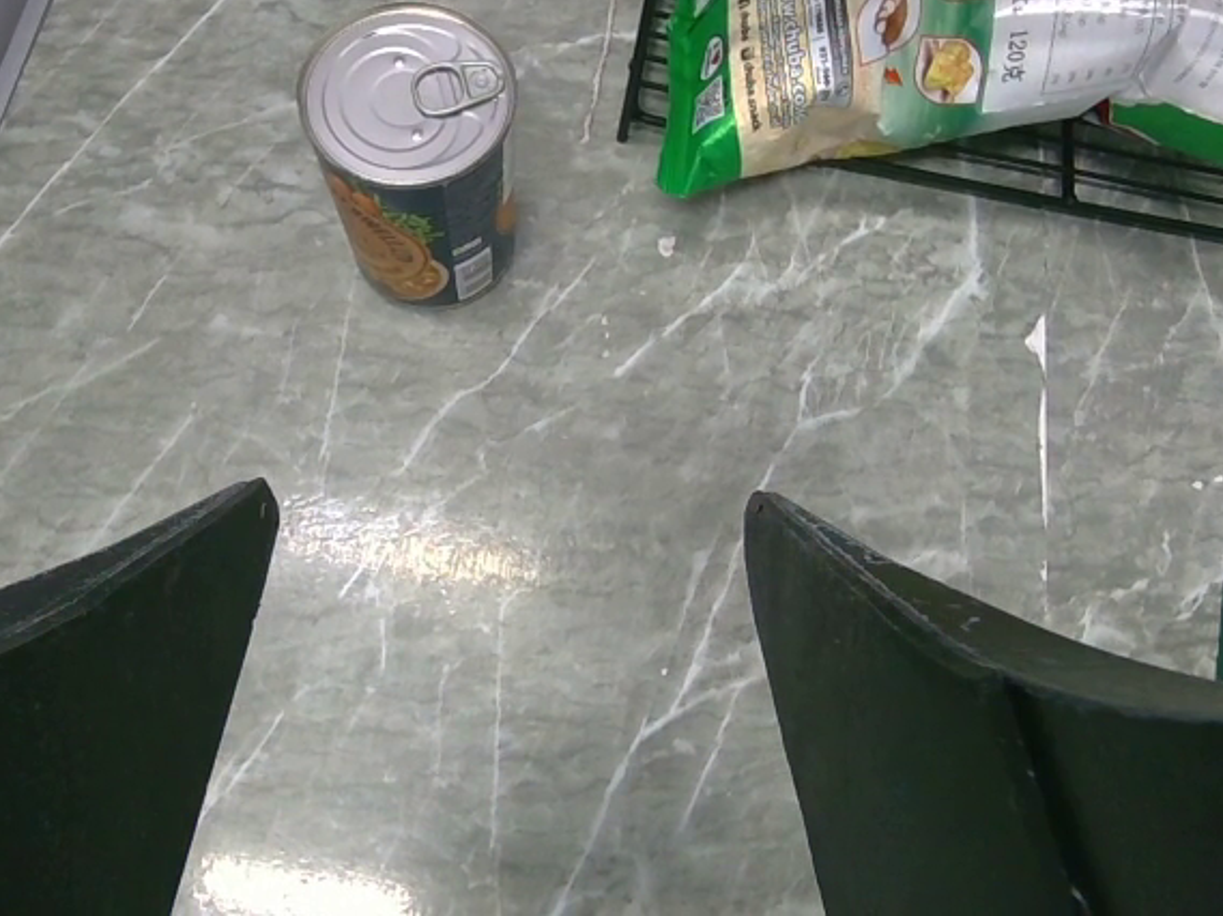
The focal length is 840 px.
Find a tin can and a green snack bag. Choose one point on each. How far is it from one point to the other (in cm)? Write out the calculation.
Tin can: pixel (409, 153), depth ≈ 28.2 cm
Green snack bag: pixel (886, 46), depth ≈ 31.7 cm
Difference in the image plane ≈ 18.3 cm
Depth difference = 31.7 - 28.2 = 3.5 cm
Total distance = √(difference in the image plane² + depth difference²) = √(18.3² + 3.5²) = 18.6 cm
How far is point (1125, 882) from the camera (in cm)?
5.7
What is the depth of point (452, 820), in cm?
32.1
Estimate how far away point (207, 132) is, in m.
0.403
